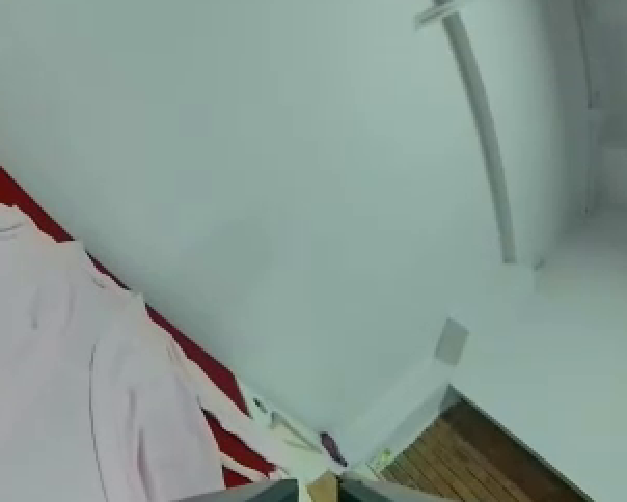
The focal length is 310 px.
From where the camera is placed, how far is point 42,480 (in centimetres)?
18.6

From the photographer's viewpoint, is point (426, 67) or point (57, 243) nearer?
point (57, 243)

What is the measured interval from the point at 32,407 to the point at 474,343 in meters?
1.613

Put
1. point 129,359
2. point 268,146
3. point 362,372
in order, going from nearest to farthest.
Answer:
1. point 129,359
2. point 268,146
3. point 362,372

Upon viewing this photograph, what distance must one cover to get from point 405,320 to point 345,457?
713 millimetres

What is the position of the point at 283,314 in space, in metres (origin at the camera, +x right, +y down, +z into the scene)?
(-0.103, 0.211, 1.041)

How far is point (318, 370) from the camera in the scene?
1180 mm

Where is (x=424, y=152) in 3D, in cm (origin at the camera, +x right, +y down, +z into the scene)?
(39.9, -37.2, 113.3)

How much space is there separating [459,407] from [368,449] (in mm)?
546

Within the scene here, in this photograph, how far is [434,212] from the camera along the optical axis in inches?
48.71

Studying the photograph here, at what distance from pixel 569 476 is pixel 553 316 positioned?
80.5cm

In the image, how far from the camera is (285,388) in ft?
3.688

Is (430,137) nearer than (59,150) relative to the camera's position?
No

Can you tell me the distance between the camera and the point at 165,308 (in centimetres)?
85.5

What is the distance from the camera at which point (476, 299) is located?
4.899ft

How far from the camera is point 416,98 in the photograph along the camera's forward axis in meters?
1.060

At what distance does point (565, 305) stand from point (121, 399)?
1.881m

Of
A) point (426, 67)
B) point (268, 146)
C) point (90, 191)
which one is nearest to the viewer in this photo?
point (90, 191)

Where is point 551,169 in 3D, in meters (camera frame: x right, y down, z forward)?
(1.223, -0.488, 1.442)

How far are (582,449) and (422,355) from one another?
33.51 inches

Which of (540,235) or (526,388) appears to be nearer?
(526,388)

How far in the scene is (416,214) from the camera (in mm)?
1192

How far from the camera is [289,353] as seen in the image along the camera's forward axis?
1.094m
